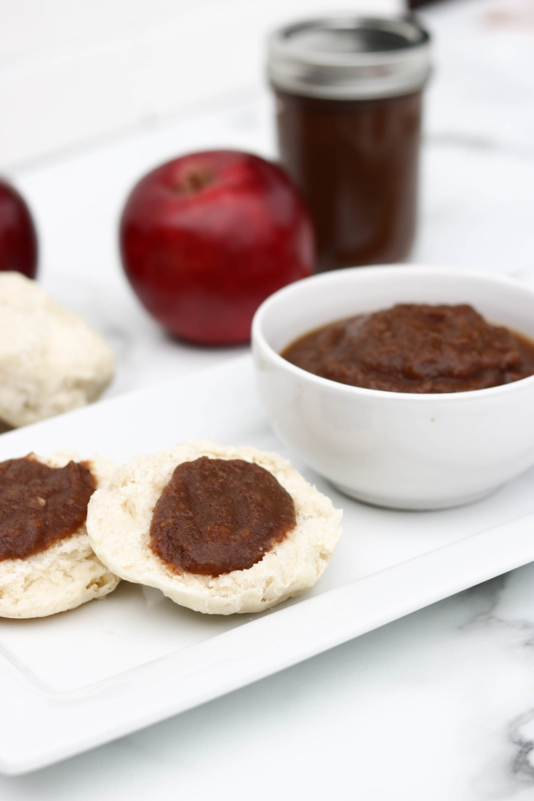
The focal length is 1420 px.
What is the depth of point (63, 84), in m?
0.80
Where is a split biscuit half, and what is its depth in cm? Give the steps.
Location: (226, 588)
Edges: (87, 516), (332, 552)
Size in the image = sqrt((332 - 87)^2 + (552 - 516)^2) = 248 px
True size: about 7.5 cm
Distance = focal length * true size / size in the image = 1420 * 7.5 / 248 = 42.9 cm
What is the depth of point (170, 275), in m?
0.58
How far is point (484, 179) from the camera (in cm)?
76.4
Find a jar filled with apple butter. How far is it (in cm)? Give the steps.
Location: (352, 129)
Edges: (342, 16), (364, 263)
Size in the image = sqrt((364 - 342)^2 + (263 - 16)^2) = 248 px
True size: about 10.7 cm
Distance = focal length * true size / size in the image = 1420 * 10.7 / 248 = 61.3 cm
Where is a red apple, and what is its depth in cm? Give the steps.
Location: (213, 242)
Edges: (147, 309), (282, 171)
Size in the image = sqrt((282 - 147)^2 + (309 - 171)^2) = 193 px
True size: about 7.9 cm
Distance = focal length * true size / size in the image = 1420 * 7.9 / 193 = 58.1 cm
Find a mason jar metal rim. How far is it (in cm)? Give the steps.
Location: (349, 64)
Edges: (269, 61), (429, 56)
Size in the image = sqrt((429 - 269)^2 + (61 - 56)^2) = 160 px
True size: about 6.7 cm
Distance = focal length * true size / size in the image = 1420 * 6.7 / 160 = 59.5 cm
